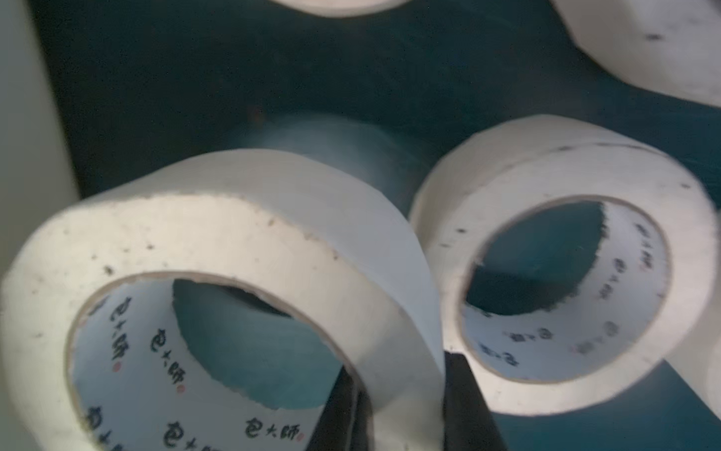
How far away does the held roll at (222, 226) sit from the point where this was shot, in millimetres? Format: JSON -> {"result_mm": 69}
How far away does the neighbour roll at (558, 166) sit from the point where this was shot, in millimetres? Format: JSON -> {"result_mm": 100}
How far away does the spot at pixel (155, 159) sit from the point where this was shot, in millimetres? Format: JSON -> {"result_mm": 140}
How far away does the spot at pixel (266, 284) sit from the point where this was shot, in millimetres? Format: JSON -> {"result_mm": 72}
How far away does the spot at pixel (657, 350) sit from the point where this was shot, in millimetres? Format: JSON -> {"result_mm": 134}
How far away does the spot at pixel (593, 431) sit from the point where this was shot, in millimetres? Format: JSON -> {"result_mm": 206}
